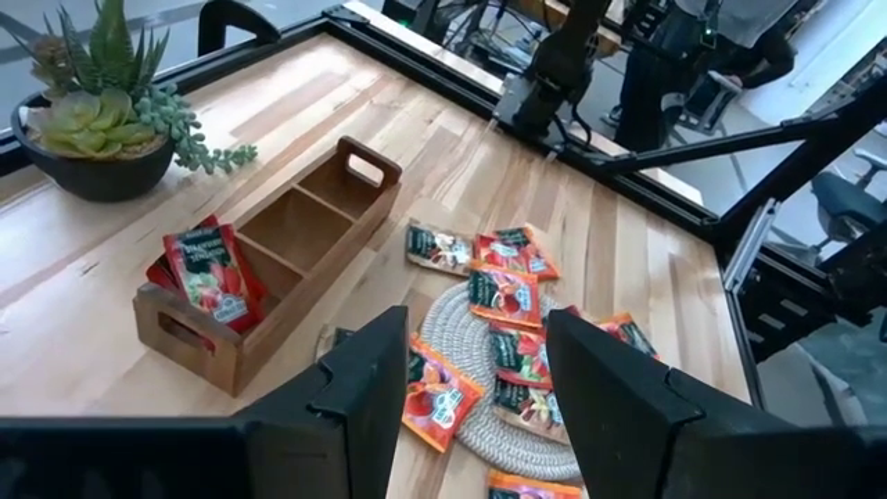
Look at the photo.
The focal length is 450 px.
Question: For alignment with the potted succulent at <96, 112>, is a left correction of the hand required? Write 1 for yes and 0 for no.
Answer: 1

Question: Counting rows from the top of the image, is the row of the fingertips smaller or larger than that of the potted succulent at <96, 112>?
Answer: The row number is larger for the fingertips.

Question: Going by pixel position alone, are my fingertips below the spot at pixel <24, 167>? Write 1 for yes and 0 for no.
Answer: 1.

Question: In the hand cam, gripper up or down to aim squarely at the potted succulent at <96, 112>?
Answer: Up, in the image.

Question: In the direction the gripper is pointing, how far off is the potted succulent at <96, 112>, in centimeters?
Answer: About 23.6 cm.

